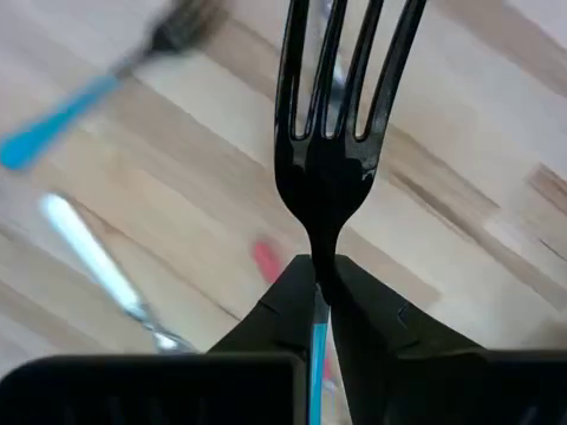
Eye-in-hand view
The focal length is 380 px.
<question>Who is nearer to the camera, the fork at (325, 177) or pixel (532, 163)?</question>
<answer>That would be the fork at (325, 177).</answer>
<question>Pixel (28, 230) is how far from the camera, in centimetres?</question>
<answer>About 25.2 cm from the camera.</answer>
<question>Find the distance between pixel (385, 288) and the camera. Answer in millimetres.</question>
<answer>I'd say 83 mm.</answer>
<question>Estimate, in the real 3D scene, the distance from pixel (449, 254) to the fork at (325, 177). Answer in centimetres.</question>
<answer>Looks like 14.2 cm.</answer>
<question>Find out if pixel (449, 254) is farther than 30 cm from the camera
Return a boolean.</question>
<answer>False</answer>
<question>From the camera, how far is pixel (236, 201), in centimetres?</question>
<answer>I'd say 21.9 cm.</answer>
